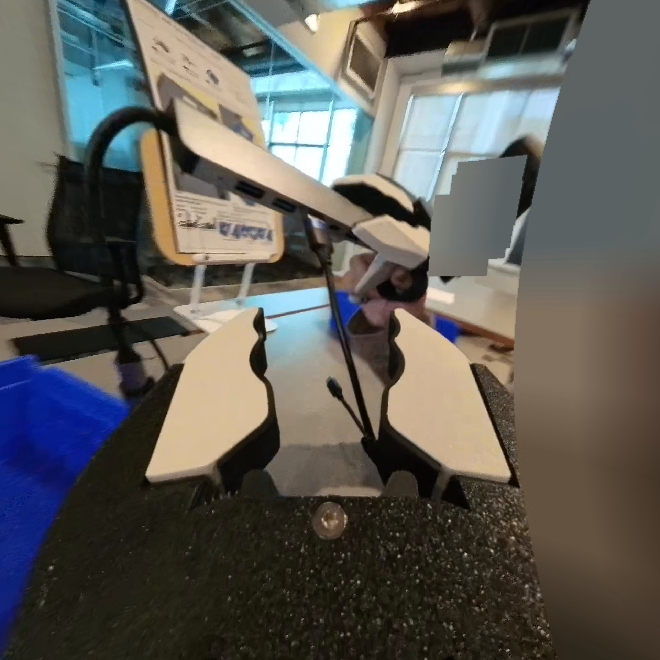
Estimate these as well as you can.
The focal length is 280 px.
Operator: Of the point at 436,448 and the point at 42,72, which is a longer way from the camera?
Robot: The point at 42,72
Operator: Depth estimate for the point at 193,415, please. [meters]
Robot: 0.07 meters
Operator: How far are the point at 42,72 and the point at 455,77 from each other? [meters]
Robot: 4.10 meters
Operator: What's the camera's distance to the point at 76,143? [meters]
Robot: 2.78 meters
Operator: The point at 105,41 or the point at 455,77: which one is nearer the camera?
Robot: The point at 105,41
Operator: How far does the point at 76,143 sit from the point at 105,41? [meters]
Robot: 1.01 meters
